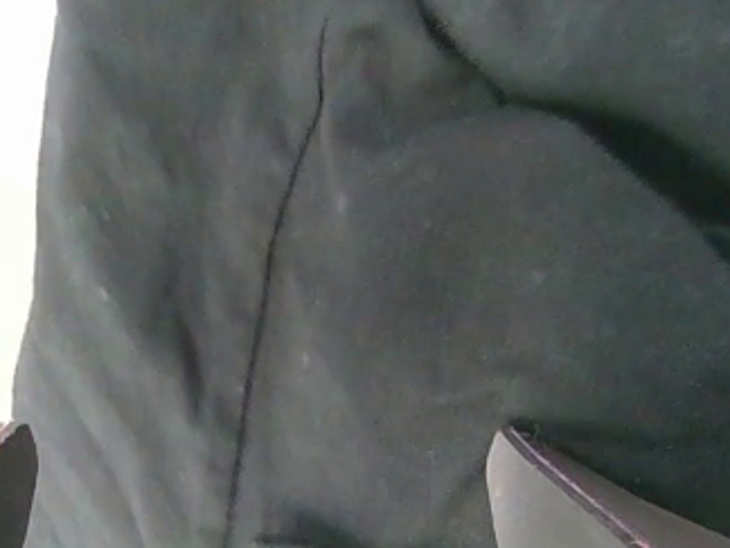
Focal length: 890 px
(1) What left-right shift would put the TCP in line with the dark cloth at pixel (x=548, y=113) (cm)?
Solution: right 4.3 centimetres
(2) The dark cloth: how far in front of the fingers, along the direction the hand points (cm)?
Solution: approx. 2.5 centimetres
